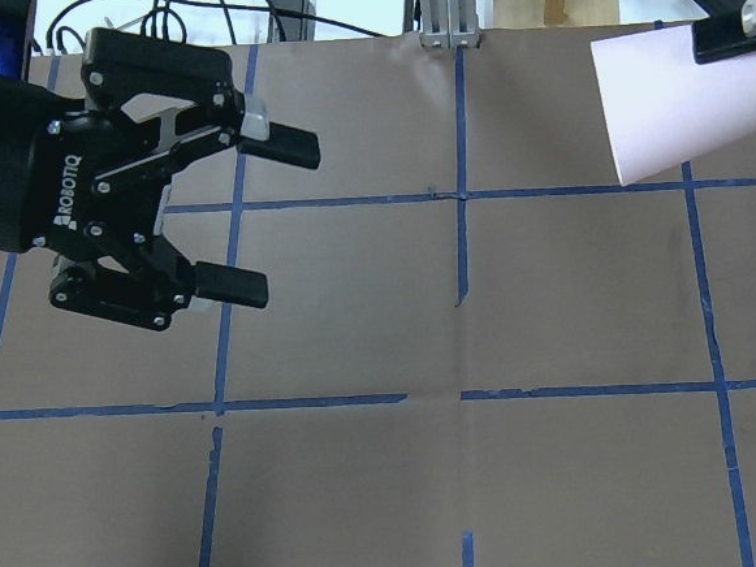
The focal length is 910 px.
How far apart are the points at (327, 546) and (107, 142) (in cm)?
50.5
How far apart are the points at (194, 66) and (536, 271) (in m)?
0.589
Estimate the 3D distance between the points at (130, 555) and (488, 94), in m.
0.634
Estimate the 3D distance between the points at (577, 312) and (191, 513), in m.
0.422
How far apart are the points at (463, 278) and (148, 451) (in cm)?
35.8
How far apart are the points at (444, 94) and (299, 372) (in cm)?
38.1
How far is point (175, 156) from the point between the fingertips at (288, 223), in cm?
7.2
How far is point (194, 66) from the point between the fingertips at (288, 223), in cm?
8.8
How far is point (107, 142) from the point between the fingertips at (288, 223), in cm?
9.3
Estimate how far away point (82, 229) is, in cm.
40.9
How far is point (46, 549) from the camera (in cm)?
83.8
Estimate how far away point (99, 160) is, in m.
0.393
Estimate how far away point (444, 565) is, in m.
0.815
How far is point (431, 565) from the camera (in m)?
0.817
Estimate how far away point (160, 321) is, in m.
0.468
